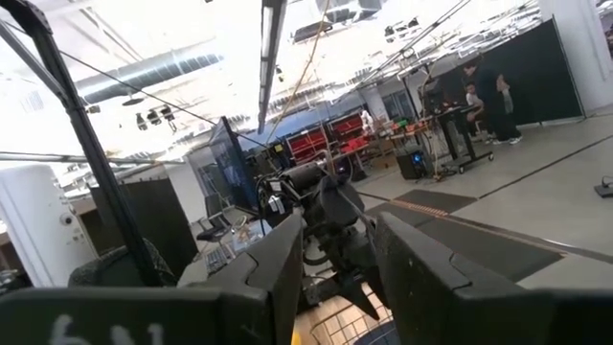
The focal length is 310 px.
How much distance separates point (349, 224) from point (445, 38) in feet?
19.40

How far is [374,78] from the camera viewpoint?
5391 mm

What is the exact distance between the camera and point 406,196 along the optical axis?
4836 mm

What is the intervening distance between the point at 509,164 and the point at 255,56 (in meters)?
3.88

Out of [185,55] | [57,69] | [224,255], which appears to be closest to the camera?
[57,69]

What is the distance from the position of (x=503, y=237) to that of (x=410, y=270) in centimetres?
322.1

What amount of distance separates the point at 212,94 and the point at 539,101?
5487mm

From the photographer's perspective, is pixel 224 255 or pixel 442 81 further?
pixel 442 81

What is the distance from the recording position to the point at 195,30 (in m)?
3.50

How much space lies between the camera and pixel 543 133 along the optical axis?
207.74 inches

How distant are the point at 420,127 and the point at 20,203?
5.53 m

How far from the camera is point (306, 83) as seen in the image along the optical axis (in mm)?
5111

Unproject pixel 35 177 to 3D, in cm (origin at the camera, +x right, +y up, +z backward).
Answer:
(-317.2, -3.8, -353.5)

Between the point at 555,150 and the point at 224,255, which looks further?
the point at 555,150

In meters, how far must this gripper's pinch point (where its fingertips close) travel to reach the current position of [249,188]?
1.20

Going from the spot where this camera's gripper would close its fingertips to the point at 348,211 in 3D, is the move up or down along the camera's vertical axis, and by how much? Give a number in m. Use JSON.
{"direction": "down", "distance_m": 0.035}

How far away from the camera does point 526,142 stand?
5179 millimetres

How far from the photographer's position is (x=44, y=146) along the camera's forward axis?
3.41 metres

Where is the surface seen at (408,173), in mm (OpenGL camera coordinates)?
(1765, 10, -5563)

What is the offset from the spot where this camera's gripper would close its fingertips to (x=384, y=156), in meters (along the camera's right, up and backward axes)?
(1.414, 0.360, -5.837)

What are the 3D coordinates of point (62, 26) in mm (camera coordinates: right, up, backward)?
(-2206, 1319, -2726)

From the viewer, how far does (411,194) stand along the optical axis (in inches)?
193.09

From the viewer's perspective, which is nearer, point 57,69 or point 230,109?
point 57,69

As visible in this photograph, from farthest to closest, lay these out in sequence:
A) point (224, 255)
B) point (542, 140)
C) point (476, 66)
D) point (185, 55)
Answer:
point (476, 66)
point (542, 140)
point (185, 55)
point (224, 255)

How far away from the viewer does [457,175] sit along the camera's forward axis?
4.89 m

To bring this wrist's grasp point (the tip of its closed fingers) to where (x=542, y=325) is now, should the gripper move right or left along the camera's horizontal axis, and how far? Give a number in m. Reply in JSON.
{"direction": "right", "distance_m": 0.019}

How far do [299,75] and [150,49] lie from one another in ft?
7.39
